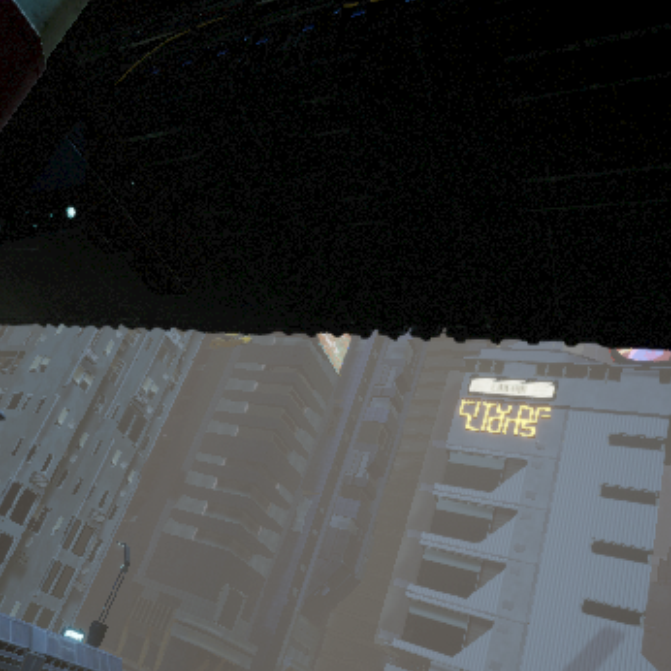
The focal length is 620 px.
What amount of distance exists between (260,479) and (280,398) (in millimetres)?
9290

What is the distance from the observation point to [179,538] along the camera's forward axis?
59500 mm

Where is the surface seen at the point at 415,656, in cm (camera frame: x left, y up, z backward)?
(-815, -3328, -6304)

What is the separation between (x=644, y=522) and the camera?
6445 centimetres

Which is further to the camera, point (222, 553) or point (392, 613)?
point (392, 613)

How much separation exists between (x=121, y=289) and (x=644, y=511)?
6668 centimetres

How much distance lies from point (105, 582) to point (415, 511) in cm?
3727

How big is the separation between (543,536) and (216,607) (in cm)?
3415

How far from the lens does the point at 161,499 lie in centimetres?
6146

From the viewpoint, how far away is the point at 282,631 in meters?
60.8

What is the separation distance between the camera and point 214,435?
217 ft

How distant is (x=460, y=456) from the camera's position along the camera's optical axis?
246 feet

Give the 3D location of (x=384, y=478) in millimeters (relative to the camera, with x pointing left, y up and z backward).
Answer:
(-5566, -17347, -74714)

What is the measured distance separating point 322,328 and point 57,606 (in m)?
37.9

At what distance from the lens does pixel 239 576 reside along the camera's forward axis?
58769 mm

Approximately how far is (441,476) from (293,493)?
756 inches

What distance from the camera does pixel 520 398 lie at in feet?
251

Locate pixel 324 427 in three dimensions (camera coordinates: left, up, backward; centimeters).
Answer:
(152, -1119, -7335)

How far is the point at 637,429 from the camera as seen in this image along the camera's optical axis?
7040 centimetres

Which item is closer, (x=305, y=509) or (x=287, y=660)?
(x=287, y=660)

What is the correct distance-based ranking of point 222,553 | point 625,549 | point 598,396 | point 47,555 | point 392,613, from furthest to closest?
1. point 598,396
2. point 392,613
3. point 625,549
4. point 222,553
5. point 47,555

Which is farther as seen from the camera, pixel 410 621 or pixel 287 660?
pixel 410 621

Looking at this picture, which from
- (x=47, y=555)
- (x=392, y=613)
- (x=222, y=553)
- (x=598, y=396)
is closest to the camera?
(x=47, y=555)
